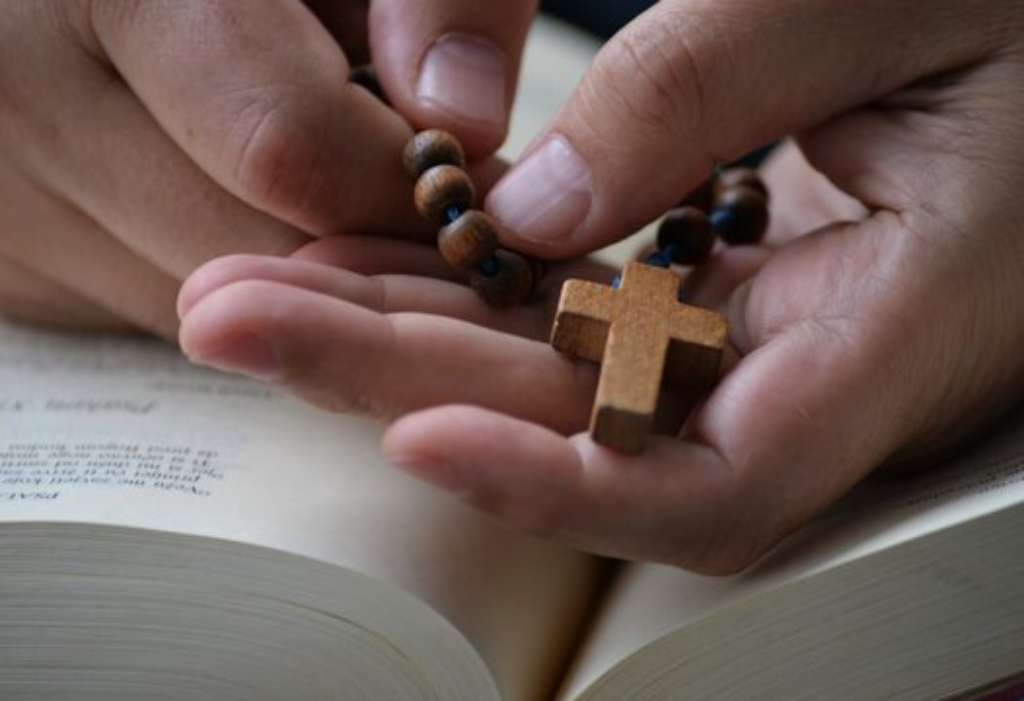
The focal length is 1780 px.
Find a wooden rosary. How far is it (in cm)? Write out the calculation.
Position in the image: (592, 308)
Opposite edges: (351, 78), (721, 347)
Size in the image = √((721 - 351)² + (347 - 78)²) = 457 px
Physical size ≈ 6.4 cm
Distance = focal length × physical size / size in the image = 1780 × 6.4 / 457 = 24.9 cm
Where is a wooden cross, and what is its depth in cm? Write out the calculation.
Position in the image: (637, 347)
Opposite edges: (629, 452), (641, 263)
Size in the image = √((641 - 629)² + (452 - 263)²) = 189 px
Physical size ≈ 2.6 cm
Distance = focal length × physical size / size in the image = 1780 × 2.6 / 189 = 24.5 cm
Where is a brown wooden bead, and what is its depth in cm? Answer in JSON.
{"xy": [442, 193], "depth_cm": 26.1}
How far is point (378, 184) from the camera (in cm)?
27.0
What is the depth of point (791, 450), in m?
0.237
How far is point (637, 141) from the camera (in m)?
0.258
